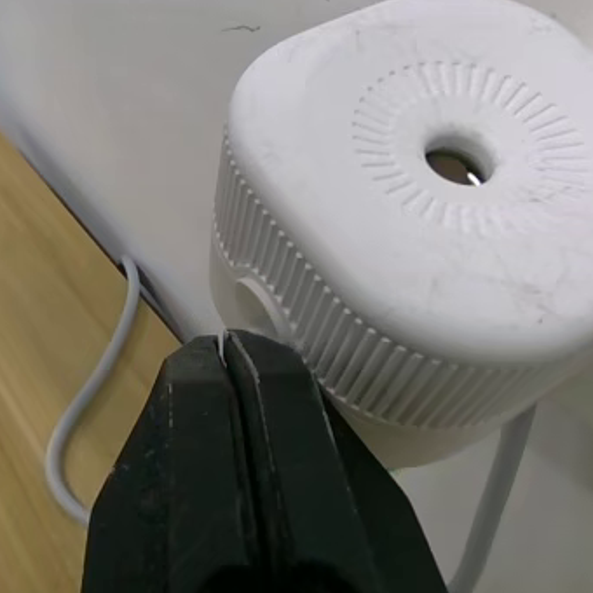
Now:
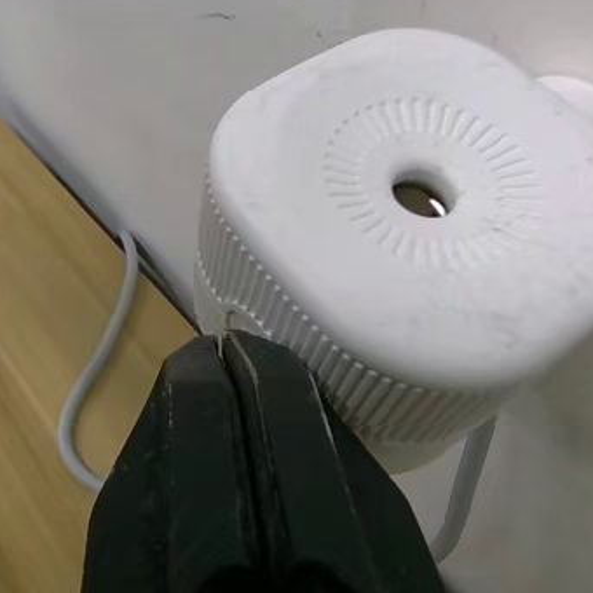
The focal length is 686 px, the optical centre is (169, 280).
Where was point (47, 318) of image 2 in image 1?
[43, 339]
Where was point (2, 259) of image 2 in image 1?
[0, 277]
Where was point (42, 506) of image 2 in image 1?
[25, 535]
